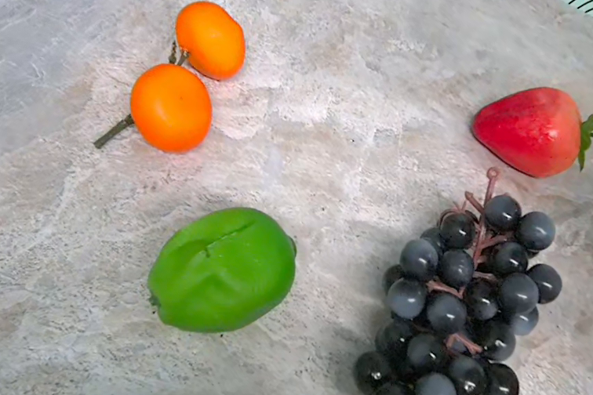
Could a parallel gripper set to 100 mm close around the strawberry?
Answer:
yep
